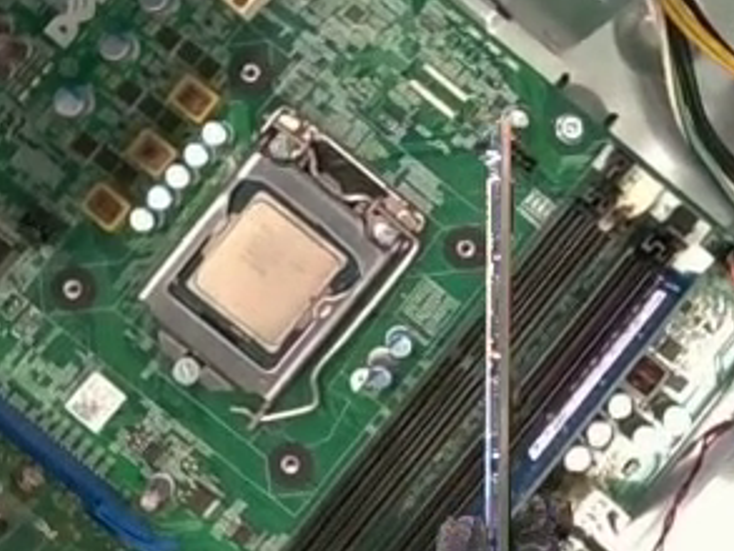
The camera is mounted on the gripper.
the spot at <627, 334> distance from lens - 24.8 centimeters
the spot at <126, 174> depth estimate - 26.9 centimeters
sensor-to-spot at <186, 23> distance - 26.6 centimeters
